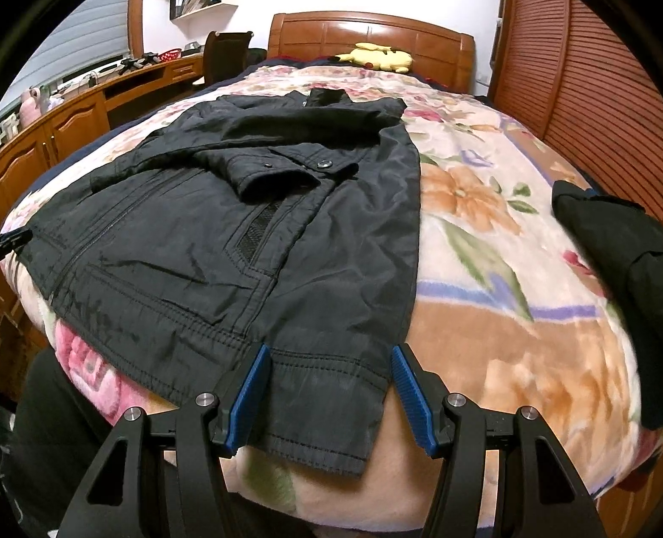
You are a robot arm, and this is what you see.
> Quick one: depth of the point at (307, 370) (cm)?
around 10.1 centimeters
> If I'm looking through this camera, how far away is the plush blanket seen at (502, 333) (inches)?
around 4.8 inches
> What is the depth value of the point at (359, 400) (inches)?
around 3.6 inches
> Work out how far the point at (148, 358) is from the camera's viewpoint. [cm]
around 9.9 centimeters
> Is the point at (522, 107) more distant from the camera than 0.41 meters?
yes
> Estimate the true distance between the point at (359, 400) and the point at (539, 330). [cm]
around 12.4 centimeters
